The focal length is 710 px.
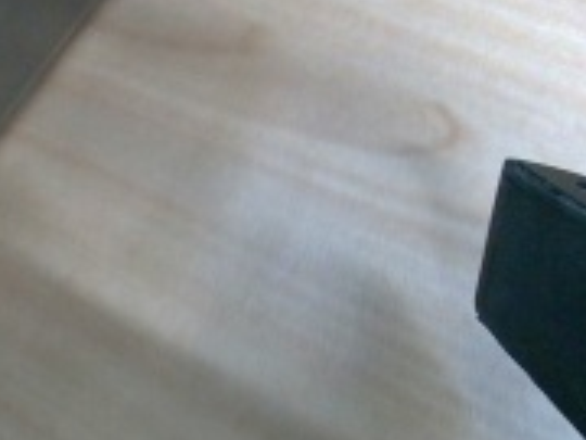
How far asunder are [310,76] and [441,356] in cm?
5.6

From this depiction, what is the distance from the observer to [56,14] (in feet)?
0.47

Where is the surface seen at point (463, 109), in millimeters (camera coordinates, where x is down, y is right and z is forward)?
(-21, 31, 140)

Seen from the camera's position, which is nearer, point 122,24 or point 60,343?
point 60,343

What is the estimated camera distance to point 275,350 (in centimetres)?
12.1

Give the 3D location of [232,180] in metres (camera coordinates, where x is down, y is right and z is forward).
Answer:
(-0.007, -0.011, 0.131)

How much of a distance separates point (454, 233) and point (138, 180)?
5.6cm

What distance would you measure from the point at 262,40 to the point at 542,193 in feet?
0.23

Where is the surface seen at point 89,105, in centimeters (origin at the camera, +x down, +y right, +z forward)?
(-2.2, -4.0, 13.4)

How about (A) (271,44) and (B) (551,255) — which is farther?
(A) (271,44)

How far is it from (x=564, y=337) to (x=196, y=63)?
82mm

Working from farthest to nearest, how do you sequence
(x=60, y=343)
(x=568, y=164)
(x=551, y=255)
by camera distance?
(x=568, y=164) > (x=60, y=343) > (x=551, y=255)

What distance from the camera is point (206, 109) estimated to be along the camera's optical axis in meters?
0.14

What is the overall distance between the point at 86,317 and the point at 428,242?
60 millimetres

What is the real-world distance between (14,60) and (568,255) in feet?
0.35

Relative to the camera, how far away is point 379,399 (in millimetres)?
120

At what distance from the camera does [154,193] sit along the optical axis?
129 millimetres

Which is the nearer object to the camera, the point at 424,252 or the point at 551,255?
the point at 551,255

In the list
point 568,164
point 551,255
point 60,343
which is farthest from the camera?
point 568,164

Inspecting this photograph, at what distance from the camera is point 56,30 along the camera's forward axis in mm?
140

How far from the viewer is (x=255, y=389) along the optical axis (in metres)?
0.12

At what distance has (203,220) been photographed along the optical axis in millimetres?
128

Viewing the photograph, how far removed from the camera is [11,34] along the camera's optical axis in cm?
13.9
